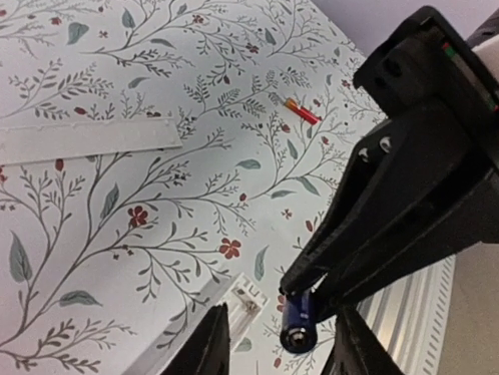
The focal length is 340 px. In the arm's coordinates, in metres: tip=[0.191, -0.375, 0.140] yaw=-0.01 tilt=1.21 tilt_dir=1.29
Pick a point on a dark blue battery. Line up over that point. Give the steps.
Dark blue battery: at (299, 336)
Going straight down, the gripper lands at: (282, 319)
Offset right in the picture ≈ -0.004 m
Offset up in the picture ≈ -0.007 m
Picture right, in the arm's axes = (cos(yaw), sin(yaw)) = (cos(-0.01), sin(-0.01)) = (1.000, -0.010)
Picture up, in the arm's axes = (-sin(yaw), cos(yaw)) = (0.010, 1.000)
Move = offset right × picture right + offset up × picture up = -0.004 × (1.000, -0.010) + (-0.007) × (0.010, 1.000) = (-0.004, -0.007) m
Goal = tip + move = (0.191, -0.375) + (-0.004, -0.007) = (0.187, -0.382) m
Distance to move = √((-0.004)² + (-0.007)²) = 0.008 m
Already lined up (within 0.02 m)? 0.008 < 0.02, so yes
